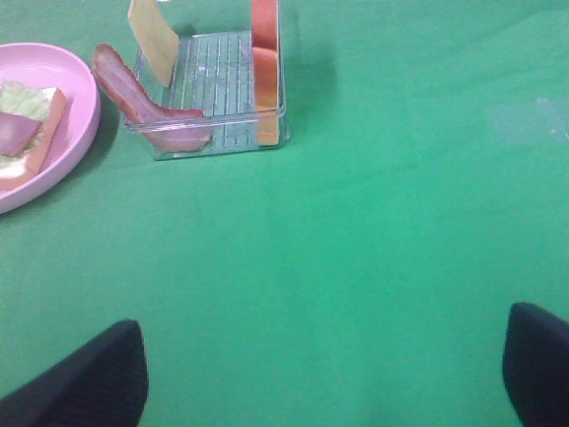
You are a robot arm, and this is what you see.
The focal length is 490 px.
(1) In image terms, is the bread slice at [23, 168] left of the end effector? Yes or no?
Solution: Yes.
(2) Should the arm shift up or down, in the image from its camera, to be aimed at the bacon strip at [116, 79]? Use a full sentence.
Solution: To be aimed dead at the bacon strip at [116, 79], I should move in my camera view up.
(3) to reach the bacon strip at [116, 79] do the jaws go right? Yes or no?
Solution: No.
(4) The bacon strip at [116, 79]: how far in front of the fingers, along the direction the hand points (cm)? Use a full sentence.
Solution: Projected onto the approach axis, the distance from the fingertips to the bacon strip at [116, 79] comes to 30.5 cm.
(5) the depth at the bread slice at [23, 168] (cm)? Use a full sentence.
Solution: The distance between the lens and the bread slice at [23, 168] is 41.1 cm.
